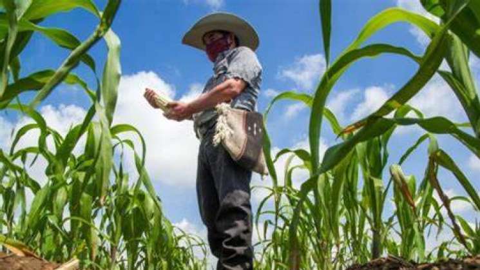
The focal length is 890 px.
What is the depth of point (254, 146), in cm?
437.7
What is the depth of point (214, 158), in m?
4.377
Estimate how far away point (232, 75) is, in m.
4.359
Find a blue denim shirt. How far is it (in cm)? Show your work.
Location: (234, 69)
Opposite edges: (197, 135), (252, 51)
Span in the image = √((252 - 197)² + (135 - 51)²) = 100 px
Real span ≈ 50.8 cm
Distance from the camera = focal length · real span / span in the image = 890 · 50.8 / 100 = 452.1 cm
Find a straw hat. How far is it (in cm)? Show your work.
Location: (221, 25)
Opposite edges: (188, 30), (256, 31)
Span in the image = √((256 - 188)² + (31 - 30)²) = 68 px
Real span ≈ 36.4 cm
Distance from the camera = focal length · real span / span in the image = 890 · 36.4 / 68 = 476.4 cm
